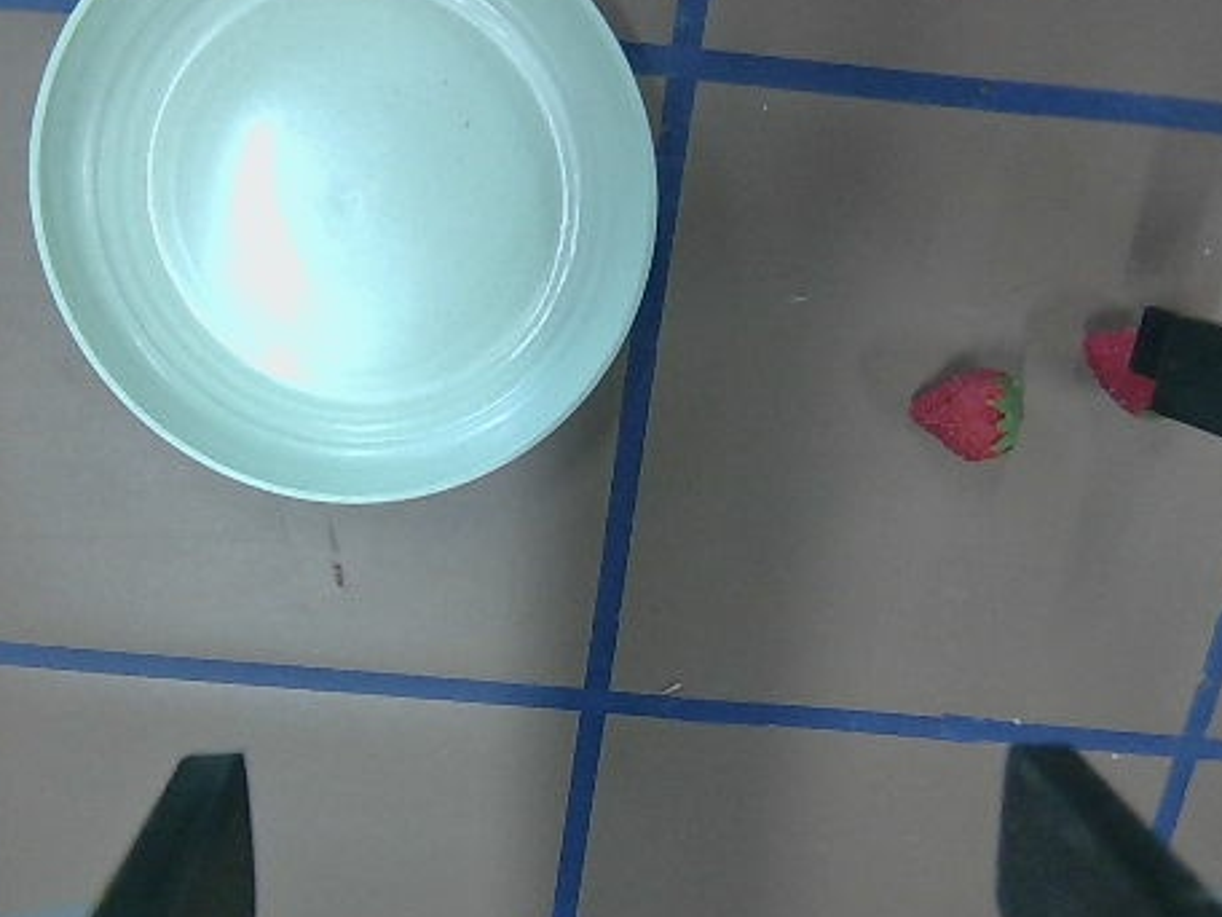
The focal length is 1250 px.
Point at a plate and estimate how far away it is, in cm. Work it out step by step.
Location: (344, 183)
Opposite edges: (28, 187), (655, 187)
Size in the image = 655 − 28 = 627 px
Actual size ≈ 19.6 cm
Depth = focal length × actual size ÷ size in the image = 1250 × 19.6 ÷ 627 = 39.1 cm
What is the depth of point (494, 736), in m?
0.493
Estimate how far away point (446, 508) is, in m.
0.460
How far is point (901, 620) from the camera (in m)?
0.478
